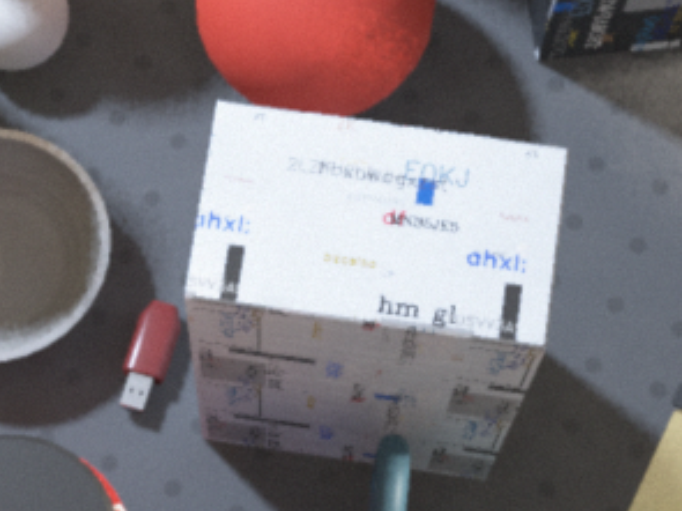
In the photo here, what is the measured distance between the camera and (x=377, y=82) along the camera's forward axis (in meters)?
0.68

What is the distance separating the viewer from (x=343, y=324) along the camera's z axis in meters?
0.54

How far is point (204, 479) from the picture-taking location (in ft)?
2.23

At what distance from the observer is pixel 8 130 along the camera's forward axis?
0.69 metres

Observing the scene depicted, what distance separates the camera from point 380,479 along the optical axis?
60.6cm
